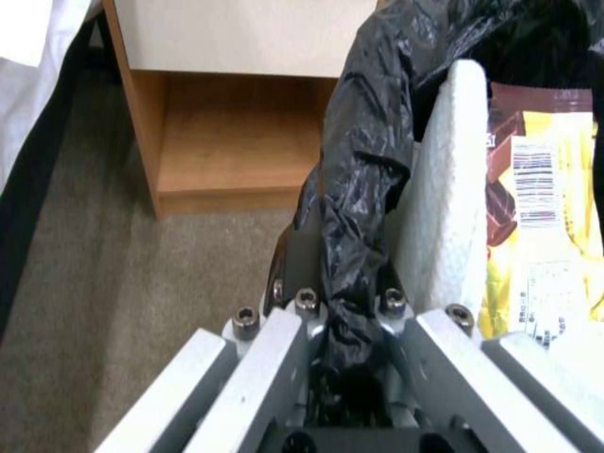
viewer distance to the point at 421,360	8.2 cm
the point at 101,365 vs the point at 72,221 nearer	the point at 101,365
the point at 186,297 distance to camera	58.5 cm
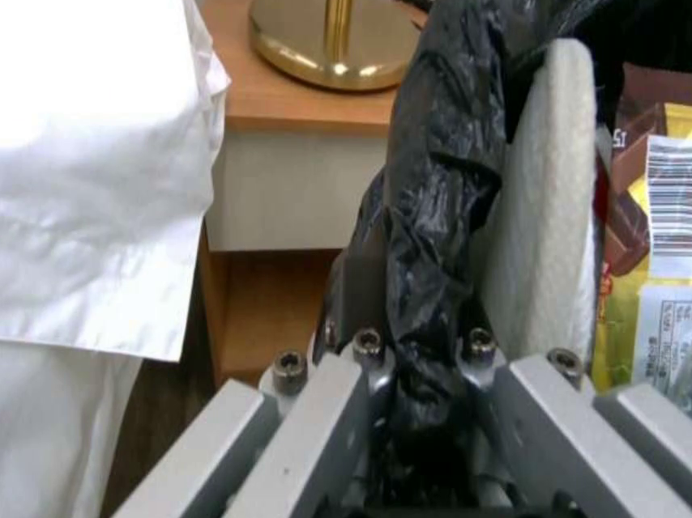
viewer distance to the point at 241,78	44.7 cm
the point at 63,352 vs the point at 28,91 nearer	the point at 28,91
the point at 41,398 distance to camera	20.3 cm
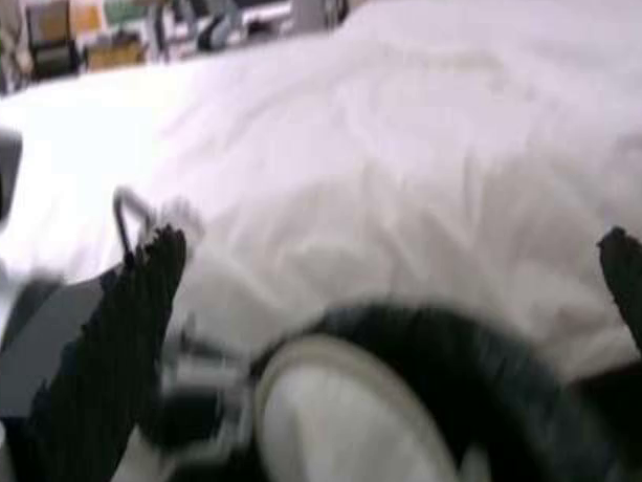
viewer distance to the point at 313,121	78.1 cm
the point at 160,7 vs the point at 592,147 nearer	the point at 592,147
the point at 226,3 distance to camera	438.1 cm
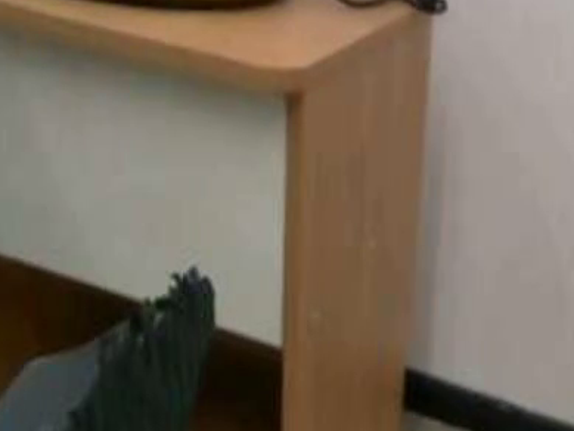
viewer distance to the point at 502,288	87.1 cm
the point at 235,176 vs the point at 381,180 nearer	the point at 235,176
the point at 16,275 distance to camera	82.8 cm
